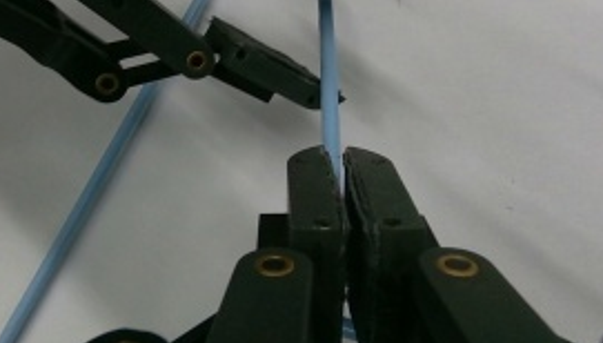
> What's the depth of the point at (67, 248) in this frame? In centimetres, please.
Looks like 15.9 cm.
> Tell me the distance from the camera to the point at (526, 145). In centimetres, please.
That's 15.6 cm.
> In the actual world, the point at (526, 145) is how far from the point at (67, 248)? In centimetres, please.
Just about 15.3 cm.
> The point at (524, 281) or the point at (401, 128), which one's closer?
The point at (524, 281) is the nearer one.
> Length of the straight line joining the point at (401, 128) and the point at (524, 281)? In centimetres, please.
The distance is about 6.0 cm.
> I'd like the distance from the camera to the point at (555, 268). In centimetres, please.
Approximately 14.0 cm.
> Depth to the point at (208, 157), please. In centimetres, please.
Approximately 16.7 cm.
